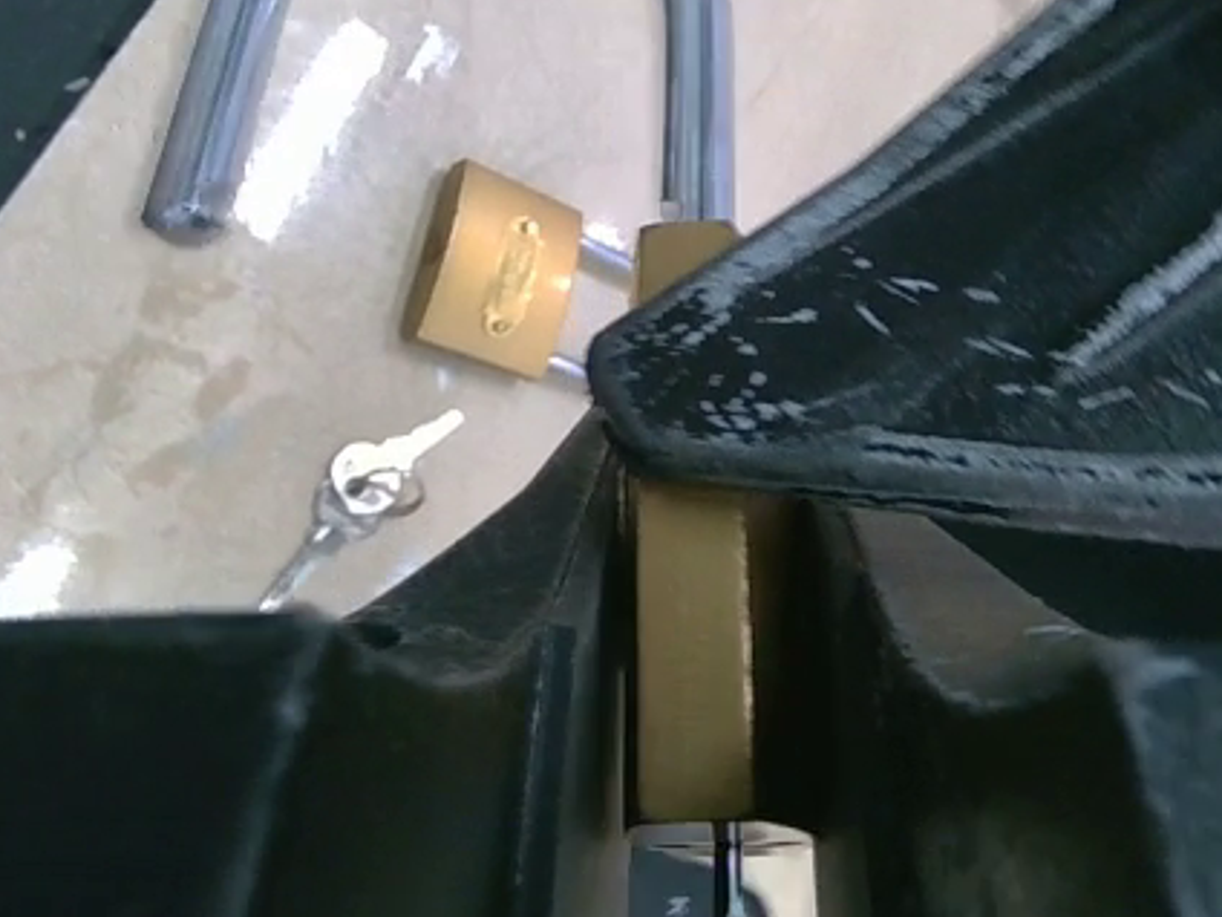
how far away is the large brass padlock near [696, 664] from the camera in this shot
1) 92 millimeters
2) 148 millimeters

1)

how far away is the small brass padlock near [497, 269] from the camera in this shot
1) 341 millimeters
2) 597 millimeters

1)

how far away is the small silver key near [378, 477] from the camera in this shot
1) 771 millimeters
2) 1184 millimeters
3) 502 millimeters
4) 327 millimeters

4)

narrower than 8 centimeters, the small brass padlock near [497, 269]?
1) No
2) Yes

2)

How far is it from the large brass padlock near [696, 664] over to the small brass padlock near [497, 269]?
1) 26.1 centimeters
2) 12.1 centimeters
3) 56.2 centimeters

1)

